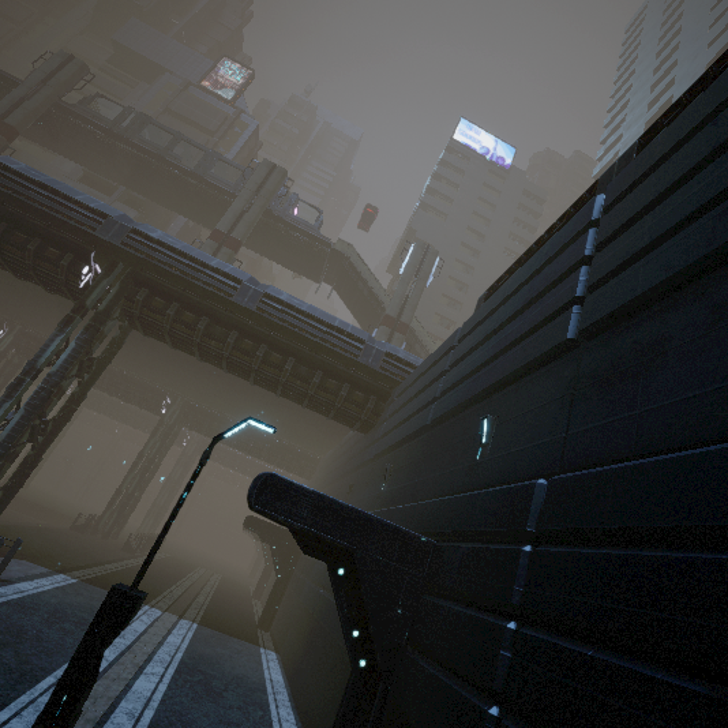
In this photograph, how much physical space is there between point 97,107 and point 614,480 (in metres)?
69.7

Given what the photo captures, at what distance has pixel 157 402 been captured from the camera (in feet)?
120

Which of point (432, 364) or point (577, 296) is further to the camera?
point (432, 364)

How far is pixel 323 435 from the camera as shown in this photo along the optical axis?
104 feet

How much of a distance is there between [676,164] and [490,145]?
6883 centimetres

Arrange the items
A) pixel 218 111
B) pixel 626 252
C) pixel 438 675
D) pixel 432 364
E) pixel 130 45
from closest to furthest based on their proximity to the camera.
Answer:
pixel 438 675
pixel 626 252
pixel 432 364
pixel 218 111
pixel 130 45

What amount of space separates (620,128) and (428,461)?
5127cm

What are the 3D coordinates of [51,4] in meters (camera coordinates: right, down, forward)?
(-45.92, -52.70, 68.84)

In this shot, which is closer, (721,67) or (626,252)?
(626,252)

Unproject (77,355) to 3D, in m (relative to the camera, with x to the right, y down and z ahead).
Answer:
(-11.29, -0.30, 17.71)

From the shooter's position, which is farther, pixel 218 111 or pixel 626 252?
pixel 218 111

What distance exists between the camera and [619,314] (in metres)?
6.11

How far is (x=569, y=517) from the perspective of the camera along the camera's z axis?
5023 millimetres

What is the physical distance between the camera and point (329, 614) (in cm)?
1296

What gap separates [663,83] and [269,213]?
39.3m

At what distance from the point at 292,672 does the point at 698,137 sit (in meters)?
17.9

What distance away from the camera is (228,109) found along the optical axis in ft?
183

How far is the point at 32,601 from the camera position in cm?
1298

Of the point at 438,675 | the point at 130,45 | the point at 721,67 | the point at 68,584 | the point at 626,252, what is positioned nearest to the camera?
the point at 438,675

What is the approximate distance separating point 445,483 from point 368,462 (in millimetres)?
8965

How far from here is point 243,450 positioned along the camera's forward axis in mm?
37891

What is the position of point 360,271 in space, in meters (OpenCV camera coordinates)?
(-0.21, -7.69, 37.40)

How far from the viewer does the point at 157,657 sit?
1239cm
